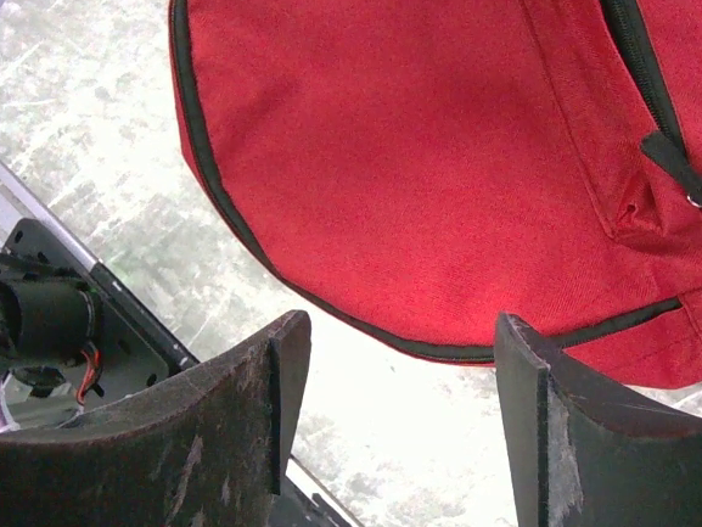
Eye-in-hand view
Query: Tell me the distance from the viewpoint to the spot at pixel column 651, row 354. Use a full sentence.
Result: The distance between the lens and the spot at pixel column 651, row 354 is 239 mm.
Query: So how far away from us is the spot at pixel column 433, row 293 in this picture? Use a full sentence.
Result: The estimated depth of the spot at pixel column 433, row 293 from the camera is 254 mm.
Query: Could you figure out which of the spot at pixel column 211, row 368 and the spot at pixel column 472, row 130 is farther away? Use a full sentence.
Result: Comparing the spot at pixel column 472, row 130 and the spot at pixel column 211, row 368, the more distant object is the spot at pixel column 472, row 130.
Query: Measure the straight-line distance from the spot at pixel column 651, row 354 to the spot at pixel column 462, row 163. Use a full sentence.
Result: From the spot at pixel column 651, row 354 to the spot at pixel column 462, row 163 it is 133 mm.
